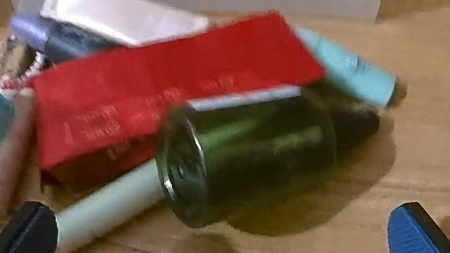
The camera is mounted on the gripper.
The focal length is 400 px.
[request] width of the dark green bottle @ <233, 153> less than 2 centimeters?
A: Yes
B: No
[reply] B
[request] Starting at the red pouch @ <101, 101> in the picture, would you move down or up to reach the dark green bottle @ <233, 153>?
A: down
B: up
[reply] A
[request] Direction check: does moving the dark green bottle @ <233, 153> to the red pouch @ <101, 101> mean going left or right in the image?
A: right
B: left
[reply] B
